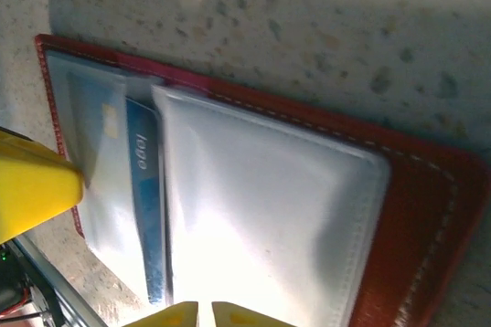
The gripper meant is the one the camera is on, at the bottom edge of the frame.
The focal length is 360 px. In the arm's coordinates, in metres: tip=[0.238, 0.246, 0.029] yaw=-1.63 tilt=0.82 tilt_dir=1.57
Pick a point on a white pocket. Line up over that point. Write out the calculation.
White pocket: at (271, 229)
Where the gripper would land: (238, 293)
Gap right in the image ≈ 0.008 m
Gap up in the image ≈ 0.027 m
Image right, in the arm's axes = (cos(yaw), sin(yaw)) = (cos(-1.63), sin(-1.63)) = (-0.059, -0.998)
Image up, in the arm's axes = (-sin(yaw), cos(yaw)) = (0.998, -0.059)
Move = gap right × image right + gap up × image up = 0.008 × (-0.059, -0.998) + 0.027 × (0.998, -0.059) = (0.026, -0.010) m
Target = tip + move = (0.238, 0.246) + (0.026, -0.010) = (0.264, 0.236) m
Length of the move = √(0.026² + (-0.010)²) = 0.028 m
Lined up to begin with (within 0.02 m)? 0.028 ≥ 0.02, so no
